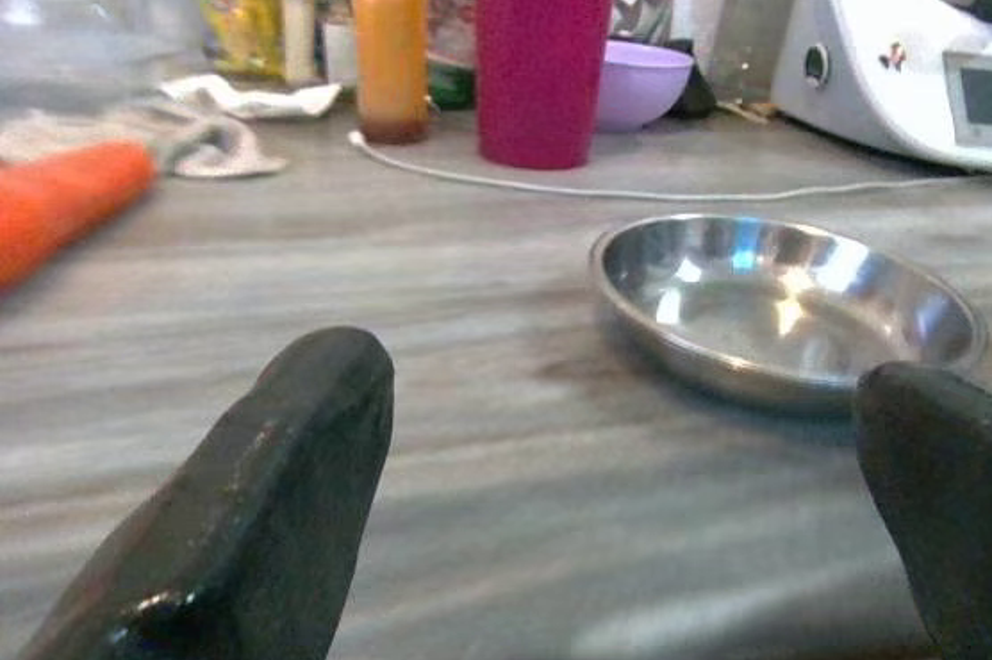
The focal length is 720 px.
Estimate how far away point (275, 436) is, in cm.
6.9
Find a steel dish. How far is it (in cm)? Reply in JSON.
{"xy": [785, 305], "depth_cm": 33.1}
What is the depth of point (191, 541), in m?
0.058
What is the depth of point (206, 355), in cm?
26.7
